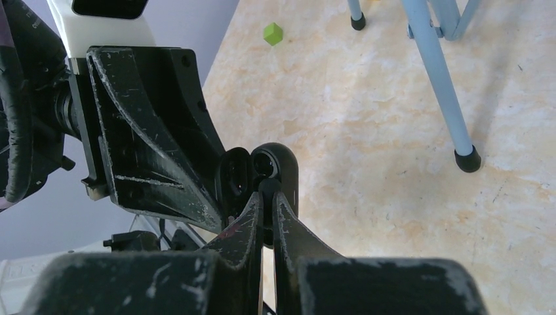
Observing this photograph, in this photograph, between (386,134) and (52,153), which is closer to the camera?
(52,153)

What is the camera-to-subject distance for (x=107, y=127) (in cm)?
17.0

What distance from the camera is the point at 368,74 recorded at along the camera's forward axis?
37.9cm

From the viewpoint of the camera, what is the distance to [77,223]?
637mm

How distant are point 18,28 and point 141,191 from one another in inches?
5.24

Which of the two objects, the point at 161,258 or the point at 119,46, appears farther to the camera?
the point at 119,46

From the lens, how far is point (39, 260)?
1.149 feet

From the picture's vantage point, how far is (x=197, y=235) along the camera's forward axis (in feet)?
1.749

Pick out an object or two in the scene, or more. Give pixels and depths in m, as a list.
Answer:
- green cube [273,33]: 0.512 m

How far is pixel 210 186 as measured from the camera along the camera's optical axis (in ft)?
0.546

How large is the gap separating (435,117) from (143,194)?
294 millimetres

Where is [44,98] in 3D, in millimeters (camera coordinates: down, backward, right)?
(-47, -213, -178)

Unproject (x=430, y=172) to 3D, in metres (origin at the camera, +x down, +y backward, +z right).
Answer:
(0.013, -0.295, 0.159)

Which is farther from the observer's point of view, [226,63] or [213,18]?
[213,18]

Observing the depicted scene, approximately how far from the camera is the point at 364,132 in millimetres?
360

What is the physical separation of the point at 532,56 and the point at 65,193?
0.795m

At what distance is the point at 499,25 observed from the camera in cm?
28.9

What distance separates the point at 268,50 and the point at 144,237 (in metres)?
0.391
